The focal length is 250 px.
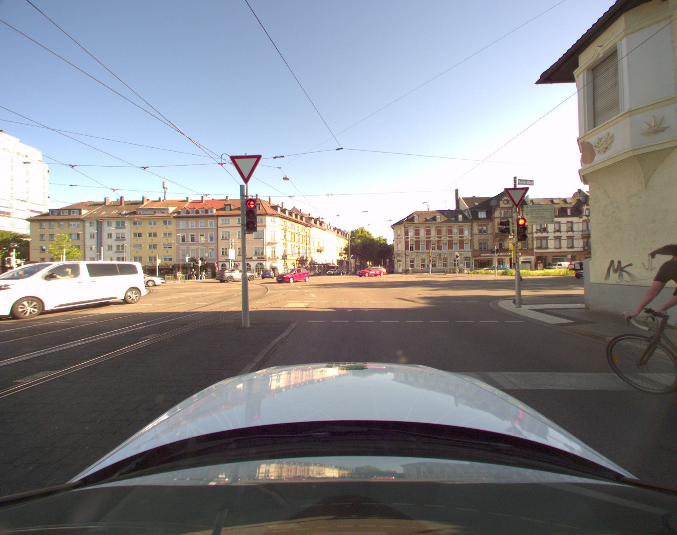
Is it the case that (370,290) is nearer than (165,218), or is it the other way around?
(370,290)

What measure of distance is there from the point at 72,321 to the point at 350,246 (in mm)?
63152

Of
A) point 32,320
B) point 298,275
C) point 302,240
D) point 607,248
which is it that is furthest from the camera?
point 302,240

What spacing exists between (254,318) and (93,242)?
75.6 meters

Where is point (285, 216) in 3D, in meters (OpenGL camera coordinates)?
(-13.88, 11.73, -61.19)

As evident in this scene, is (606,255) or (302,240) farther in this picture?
(302,240)

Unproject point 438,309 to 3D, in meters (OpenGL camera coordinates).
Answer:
(3.35, -1.51, -8.94)

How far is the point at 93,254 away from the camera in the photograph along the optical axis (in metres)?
58.6

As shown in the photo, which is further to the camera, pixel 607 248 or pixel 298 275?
pixel 298 275

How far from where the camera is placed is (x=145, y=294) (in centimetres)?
1190

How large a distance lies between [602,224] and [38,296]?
17.5 metres

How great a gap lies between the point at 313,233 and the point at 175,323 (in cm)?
7278

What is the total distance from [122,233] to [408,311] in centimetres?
7369

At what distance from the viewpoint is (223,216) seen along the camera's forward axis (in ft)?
191

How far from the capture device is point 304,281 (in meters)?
26.0

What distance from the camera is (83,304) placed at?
9501mm

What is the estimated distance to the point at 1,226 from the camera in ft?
236

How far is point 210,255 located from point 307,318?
59.3 m

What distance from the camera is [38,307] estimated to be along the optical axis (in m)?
8.27

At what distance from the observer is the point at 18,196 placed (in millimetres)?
76066

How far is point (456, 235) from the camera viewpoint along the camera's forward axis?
57.2m

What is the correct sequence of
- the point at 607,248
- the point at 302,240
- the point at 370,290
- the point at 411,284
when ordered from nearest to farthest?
the point at 607,248, the point at 370,290, the point at 411,284, the point at 302,240

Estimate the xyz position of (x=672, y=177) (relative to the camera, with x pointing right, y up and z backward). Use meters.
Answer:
(7.31, 1.94, -5.62)
